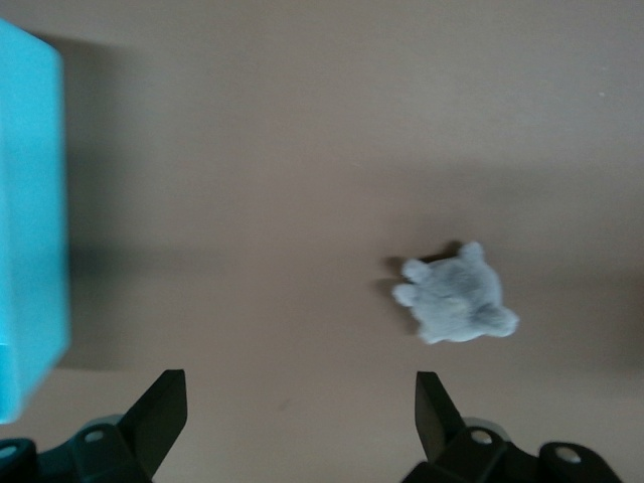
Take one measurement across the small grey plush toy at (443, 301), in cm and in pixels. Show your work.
Real size ~ 9.3 cm
Edges: (411, 310), (500, 286)
Size in pixels = sqrt((500 - 411)**2 + (310 - 286)**2) = 92 px
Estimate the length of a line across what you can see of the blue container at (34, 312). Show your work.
Real size ~ 29.5 cm
Edges: (34, 37), (34, 389)
Size in pixels = 389 - 37 = 352 px
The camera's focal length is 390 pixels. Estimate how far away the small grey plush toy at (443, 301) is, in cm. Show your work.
Depth = focal length * real size / size in pixels = 390 * 9.3 / 92 = 39.4 cm
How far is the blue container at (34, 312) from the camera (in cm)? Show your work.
Depth = focal length * real size / size in pixels = 390 * 29.5 / 352 = 32.7 cm
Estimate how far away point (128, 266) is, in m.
0.395
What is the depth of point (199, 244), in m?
0.399
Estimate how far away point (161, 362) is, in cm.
43.2
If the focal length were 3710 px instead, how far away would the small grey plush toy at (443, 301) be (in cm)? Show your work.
Depth = focal length * real size / size in pixels = 3710 * 9.3 / 92 = 375.0 cm
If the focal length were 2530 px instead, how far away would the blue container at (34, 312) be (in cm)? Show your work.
Depth = focal length * real size / size in pixels = 2530 * 29.5 / 352 = 212.0 cm
